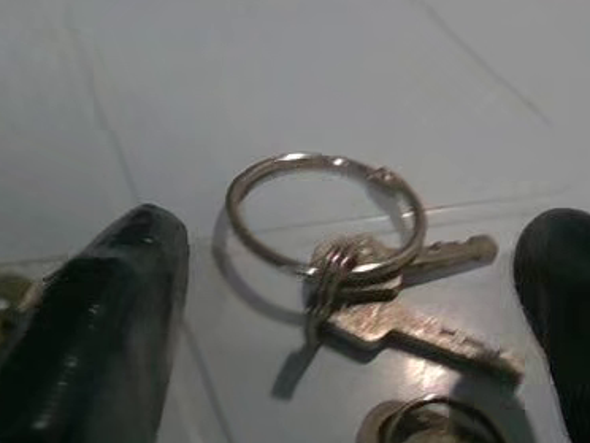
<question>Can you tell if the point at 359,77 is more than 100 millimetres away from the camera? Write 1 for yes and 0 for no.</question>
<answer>1</answer>
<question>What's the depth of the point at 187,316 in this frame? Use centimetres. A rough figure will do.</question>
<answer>Estimated at 12 centimetres.</answer>
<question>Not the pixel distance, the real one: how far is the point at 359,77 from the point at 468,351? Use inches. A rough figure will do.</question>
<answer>The distance is about 4 inches.</answer>
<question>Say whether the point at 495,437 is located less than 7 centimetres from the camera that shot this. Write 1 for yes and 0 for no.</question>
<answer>0</answer>
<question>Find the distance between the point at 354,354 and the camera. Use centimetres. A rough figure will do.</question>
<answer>It's roughly 11 centimetres from the lens.</answer>
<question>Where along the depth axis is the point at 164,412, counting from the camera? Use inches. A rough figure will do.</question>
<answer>Looks like 4 inches.</answer>
